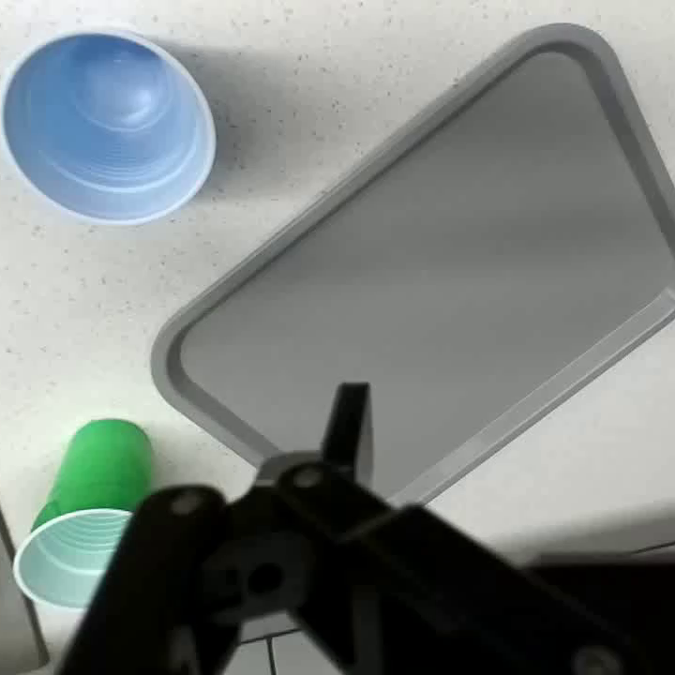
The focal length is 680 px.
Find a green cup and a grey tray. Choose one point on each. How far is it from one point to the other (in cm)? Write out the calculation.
Green cup: at (102, 481), depth ≈ 45.4 cm
Grey tray: at (485, 265), depth ≈ 55.7 cm
Difference across the image ≈ 30.4 cm
Depth difference = 55.7 - 45.4 = 10.3 cm
Total distance = sqrt(difference across the image^2 + depth difference^2) = sqrt(30.4^2 + 10.3^2) = 32.1 cm
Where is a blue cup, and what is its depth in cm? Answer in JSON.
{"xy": [110, 132], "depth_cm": 41.6}
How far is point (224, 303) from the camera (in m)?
0.504
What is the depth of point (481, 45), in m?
0.470
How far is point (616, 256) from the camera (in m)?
0.595
